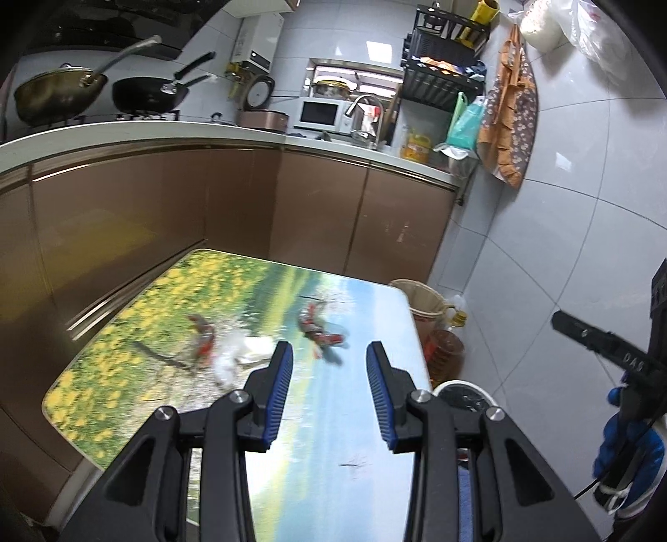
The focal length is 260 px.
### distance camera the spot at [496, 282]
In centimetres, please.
The range from the camera to the spot at [496, 282] is 81.5 cm.

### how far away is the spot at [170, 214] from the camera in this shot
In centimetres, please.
The range from the camera to the spot at [170, 214] is 57.8 cm.

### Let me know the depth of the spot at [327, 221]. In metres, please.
Seen from the camera, the spot at [327, 221] lies at a depth of 1.289 m.

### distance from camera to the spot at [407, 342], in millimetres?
In camera coordinates, the spot at [407, 342] has a depth of 472 mm.

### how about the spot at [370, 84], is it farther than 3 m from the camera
Nope

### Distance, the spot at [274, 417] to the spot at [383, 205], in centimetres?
The distance of the spot at [274, 417] from the spot at [383, 205] is about 122.3 cm.

